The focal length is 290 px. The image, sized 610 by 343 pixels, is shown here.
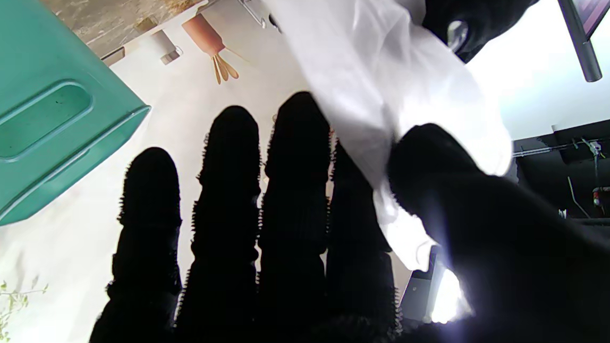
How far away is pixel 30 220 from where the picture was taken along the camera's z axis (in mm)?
470

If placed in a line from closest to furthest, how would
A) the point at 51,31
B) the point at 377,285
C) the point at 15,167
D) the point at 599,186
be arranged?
the point at 377,285 → the point at 15,167 → the point at 51,31 → the point at 599,186

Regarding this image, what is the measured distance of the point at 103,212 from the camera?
1.787 ft

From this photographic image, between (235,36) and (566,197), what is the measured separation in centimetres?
354.5

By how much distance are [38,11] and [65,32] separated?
2.2cm

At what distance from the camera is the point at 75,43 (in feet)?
0.782

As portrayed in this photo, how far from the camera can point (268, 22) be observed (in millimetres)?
850

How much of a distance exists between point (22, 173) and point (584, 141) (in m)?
3.758

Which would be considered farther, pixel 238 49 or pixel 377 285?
pixel 238 49

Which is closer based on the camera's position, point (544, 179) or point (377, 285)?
point (377, 285)

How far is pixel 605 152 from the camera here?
8.999ft

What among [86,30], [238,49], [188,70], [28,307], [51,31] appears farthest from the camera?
[238,49]

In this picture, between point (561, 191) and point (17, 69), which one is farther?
point (561, 191)

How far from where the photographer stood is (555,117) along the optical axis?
262.7 cm

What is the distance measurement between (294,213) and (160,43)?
2.399ft

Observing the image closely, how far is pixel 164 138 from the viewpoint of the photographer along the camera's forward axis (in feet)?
2.083

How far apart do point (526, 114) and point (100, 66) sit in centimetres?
317.9

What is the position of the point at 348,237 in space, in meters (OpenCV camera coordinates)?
(0.014, 0.021, 0.092)

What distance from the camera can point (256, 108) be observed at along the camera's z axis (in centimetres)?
78.4

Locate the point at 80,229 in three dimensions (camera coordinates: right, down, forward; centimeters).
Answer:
(-42.6, 11.0, 51.7)

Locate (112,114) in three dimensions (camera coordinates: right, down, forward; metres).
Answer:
(-0.164, -0.048, 0.235)

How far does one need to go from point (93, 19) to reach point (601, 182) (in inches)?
152.97

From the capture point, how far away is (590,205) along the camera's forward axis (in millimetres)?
2903
